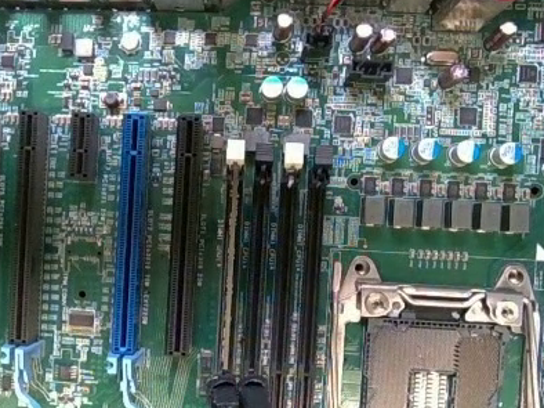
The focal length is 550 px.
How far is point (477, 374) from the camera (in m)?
0.201
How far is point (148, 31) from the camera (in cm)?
21.3
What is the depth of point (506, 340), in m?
0.198
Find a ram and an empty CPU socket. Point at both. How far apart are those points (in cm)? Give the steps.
Ram: at (232, 266), depth ≈ 20.6 cm
Empty CPU socket: at (438, 381), depth ≈ 20.2 cm
Offset across the image ≈ 8.8 cm
Depth offset = 20.6 - 20.2 = 0.4 cm
Distance = sqrt(offset across the image^2 + depth offset^2) = sqrt(8.8^2 + 0.4^2) = 8.8 cm
